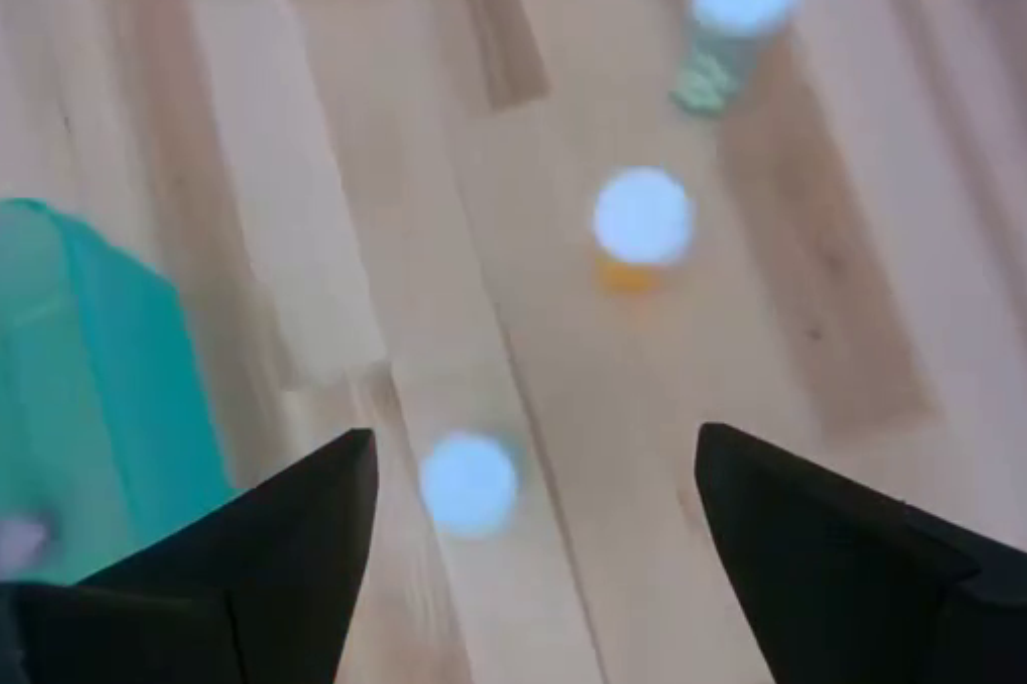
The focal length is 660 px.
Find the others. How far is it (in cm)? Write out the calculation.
Position in the image: (642, 212)
Endpoints: (594, 230), (693, 230)
Span in the image = 693 - 594 = 99 px
True span ≈ 2.6 cm
Depth = focal length * true span / span in the image = 660 * 2.6 / 99 = 17.3 cm
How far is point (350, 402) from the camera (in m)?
0.248
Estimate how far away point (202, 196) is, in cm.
26.5
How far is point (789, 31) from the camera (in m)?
0.238
